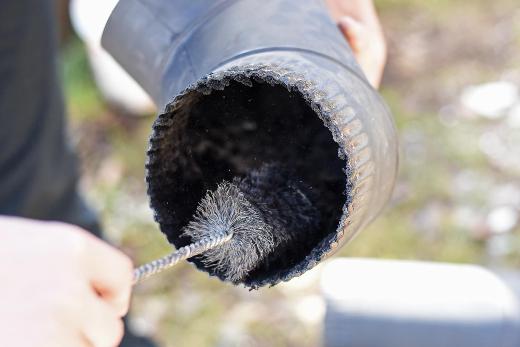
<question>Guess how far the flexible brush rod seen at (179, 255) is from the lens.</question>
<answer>412 millimeters</answer>
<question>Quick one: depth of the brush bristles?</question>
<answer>450 millimeters</answer>
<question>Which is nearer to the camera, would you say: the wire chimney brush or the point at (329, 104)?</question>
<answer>the point at (329, 104)</answer>
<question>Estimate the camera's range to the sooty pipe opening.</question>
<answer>466 millimeters</answer>
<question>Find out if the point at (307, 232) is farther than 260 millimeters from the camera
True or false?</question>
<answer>true</answer>
